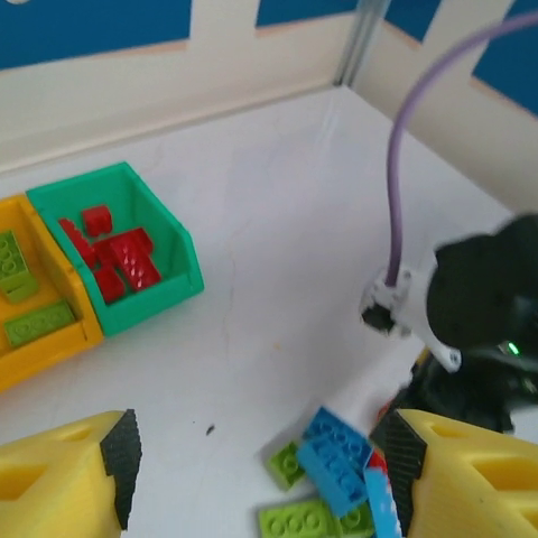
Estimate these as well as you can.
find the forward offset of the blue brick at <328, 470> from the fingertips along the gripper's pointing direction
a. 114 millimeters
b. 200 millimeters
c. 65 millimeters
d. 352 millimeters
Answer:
b.
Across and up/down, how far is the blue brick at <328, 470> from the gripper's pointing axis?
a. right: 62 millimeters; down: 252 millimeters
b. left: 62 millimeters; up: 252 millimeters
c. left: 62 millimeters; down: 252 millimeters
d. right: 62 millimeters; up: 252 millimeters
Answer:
a.
